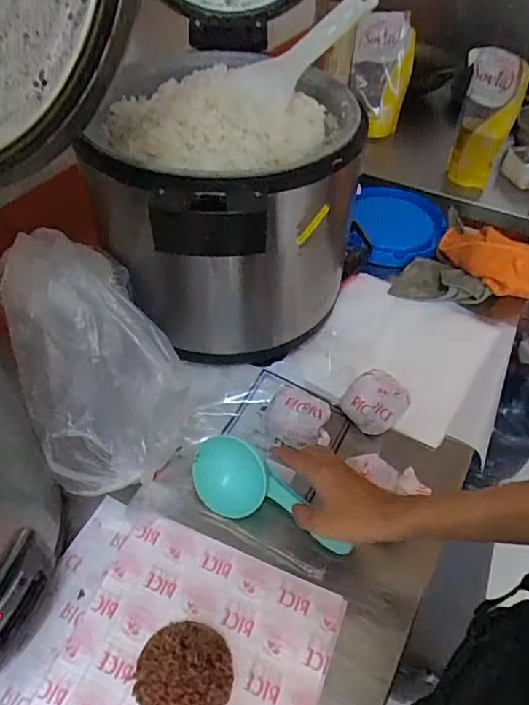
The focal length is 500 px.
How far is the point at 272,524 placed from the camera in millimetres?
601

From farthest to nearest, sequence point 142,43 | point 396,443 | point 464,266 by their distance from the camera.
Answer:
point 464,266, point 142,43, point 396,443

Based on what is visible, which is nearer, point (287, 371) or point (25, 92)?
point (25, 92)

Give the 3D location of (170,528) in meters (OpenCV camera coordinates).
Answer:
(-0.109, 0.205, 0.588)

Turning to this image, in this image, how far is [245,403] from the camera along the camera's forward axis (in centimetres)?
70.9

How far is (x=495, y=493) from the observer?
43.5 centimetres

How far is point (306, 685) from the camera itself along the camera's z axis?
0.49m

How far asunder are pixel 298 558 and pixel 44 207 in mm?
513

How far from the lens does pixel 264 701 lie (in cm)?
48.4

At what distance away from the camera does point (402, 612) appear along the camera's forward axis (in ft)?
1.78

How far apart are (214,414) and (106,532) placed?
0.663 feet

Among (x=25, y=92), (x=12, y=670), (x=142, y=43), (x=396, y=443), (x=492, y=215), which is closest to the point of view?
(x=25, y=92)

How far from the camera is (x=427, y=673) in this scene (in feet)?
2.94

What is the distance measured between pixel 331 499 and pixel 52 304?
334 mm

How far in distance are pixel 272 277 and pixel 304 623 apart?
0.44 m

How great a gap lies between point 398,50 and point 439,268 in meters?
0.65

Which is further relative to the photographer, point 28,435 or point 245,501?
point 245,501

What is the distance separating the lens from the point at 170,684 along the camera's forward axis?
0.46 m

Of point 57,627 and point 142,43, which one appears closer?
point 57,627

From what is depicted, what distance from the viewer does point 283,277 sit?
73.7 centimetres

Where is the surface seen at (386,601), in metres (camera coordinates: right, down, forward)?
(0.133, 0.271, 0.549)

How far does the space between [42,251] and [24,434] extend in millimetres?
197

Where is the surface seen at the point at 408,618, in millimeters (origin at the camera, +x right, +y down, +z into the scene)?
(153, 284, 537)
